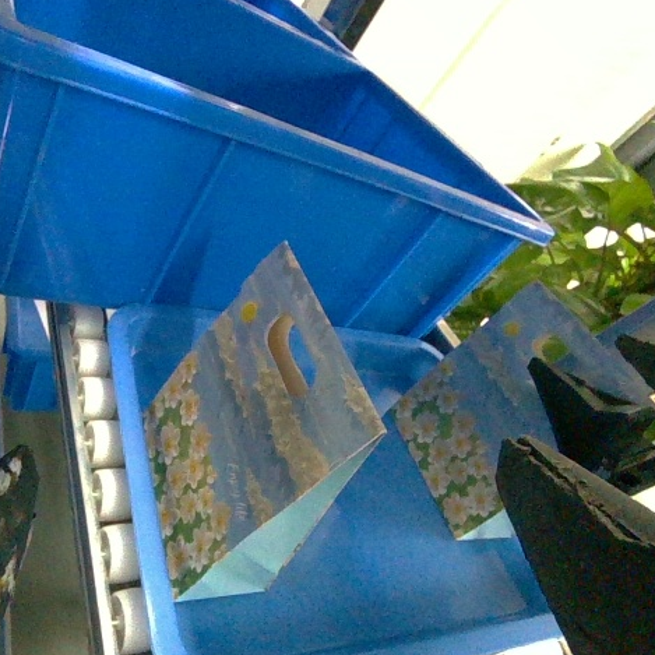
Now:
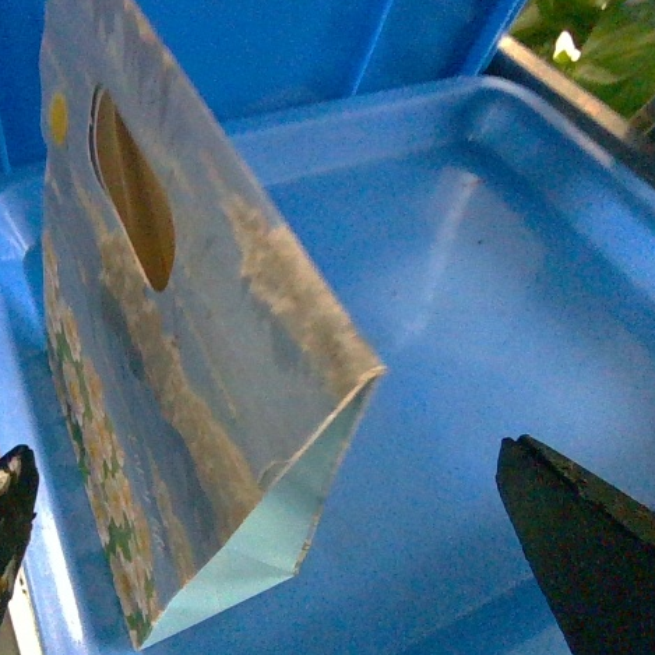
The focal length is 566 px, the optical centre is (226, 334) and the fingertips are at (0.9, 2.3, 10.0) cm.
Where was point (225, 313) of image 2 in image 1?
[332, 409]
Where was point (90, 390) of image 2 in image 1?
[194, 442]
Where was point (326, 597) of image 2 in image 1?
[280, 610]
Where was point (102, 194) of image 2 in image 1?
[268, 352]
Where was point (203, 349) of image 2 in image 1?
[316, 420]
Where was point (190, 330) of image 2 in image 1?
[311, 413]
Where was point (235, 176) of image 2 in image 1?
[347, 367]
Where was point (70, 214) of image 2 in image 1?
[240, 353]
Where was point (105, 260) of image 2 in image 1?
[260, 379]
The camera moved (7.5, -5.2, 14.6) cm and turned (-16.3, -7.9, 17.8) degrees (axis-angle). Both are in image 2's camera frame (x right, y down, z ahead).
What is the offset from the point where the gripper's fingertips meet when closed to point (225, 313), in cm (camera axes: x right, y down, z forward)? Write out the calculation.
Match in image 1: (332, 409)
Lens distortion: small
With the camera's turn undone = (332, 409) rotated by (16.3, 7.9, -17.8) degrees = (410, 198)
Parallax in x = 410 - 225 = 185 px
Pixels from centre = 410 - 226 = 184 px
Depth = (focal length × move right - pixels from centre × move ahead) / parallax = (566 × 7.5 - 184 × 14.6) / 185 = (4245 - 2686.4) / 185 = 1558.6 / 185 = 8.4 cm
Right of the camera = (x - centre x) × depth / focal length = (225 - 226) × 8.4 / 566 = 0.0 cm
Down from the camera = (y - centre y) × depth / focal length = (313 - 334) × 8.4 / 566 = -0.3 cm
Offset = (right, down, depth) - fingertips = (0.0, -0.3, 8.4) - (0.9, 2.3, 10.0) = (-0.9, -2.6, -1.6) cm
Between the fingers? no
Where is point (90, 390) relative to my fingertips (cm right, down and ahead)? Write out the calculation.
Match in image 1: (194, 442)
Lens distortion: small
With the camera's turn undone = (194, 442) rotated by (16.3, 7.9, -17.8) degrees = (281, 274)
Parallax in x = 281 - 90 = 191 px
Pixels from centre = 281 - 226 = 55 px
Depth = (focal length × move right - pixels from centre × move ahead) / parallax = (566 × 7.5 - 55 × 14.6) / 191 = (4245 - 803) / 191 = 3442 / 191 = 18.0 cm
Right of the camera = (x - centre x) × depth / focal length = (90 - 226) × 18.0 / 566 = -4.3 cm
Down from the camera = (y - centre y) × depth / focal length = (390 - 334) × 18.0 / 566 = 1.8 cm
Offset = (right, down, depth) - fingertips = (-4.3, 1.8, 18.0) - (0.9, 2.3, 10.0) = (-5.2, -0.5, 8.0) cm
Between the fingers? no
